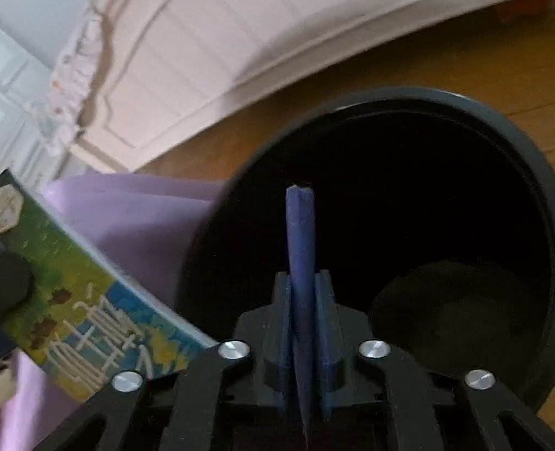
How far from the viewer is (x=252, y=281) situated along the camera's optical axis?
0.296 m

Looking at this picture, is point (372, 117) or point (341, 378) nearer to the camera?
point (341, 378)

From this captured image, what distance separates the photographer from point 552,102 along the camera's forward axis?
54.5cm

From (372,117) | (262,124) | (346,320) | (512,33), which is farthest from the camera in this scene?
(262,124)

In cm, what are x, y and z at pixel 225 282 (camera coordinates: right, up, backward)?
(-4.3, -4.8, -28.1)

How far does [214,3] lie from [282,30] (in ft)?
0.628

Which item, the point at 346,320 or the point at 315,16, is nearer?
the point at 346,320

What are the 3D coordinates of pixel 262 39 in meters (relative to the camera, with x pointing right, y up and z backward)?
(-0.044, 0.487, -0.801)

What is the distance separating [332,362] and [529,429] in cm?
5.0

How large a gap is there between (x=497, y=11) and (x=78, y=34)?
1194 mm

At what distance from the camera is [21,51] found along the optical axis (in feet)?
6.054

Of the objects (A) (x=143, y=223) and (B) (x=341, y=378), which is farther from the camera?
(A) (x=143, y=223)

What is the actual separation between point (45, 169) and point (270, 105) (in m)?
1.830

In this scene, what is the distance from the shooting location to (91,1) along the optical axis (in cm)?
65.8

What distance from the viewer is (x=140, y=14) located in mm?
718

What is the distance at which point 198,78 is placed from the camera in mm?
928

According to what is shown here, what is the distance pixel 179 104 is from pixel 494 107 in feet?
3.021

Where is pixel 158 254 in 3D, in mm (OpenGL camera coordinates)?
(-93, -23, -255)

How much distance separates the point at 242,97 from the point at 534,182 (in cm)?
95.6

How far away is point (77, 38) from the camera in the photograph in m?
0.726

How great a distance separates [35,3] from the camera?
1.766 m

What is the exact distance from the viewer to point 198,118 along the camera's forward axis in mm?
1078

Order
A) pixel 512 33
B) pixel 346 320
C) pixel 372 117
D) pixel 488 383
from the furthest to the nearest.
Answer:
pixel 512 33, pixel 372 117, pixel 346 320, pixel 488 383
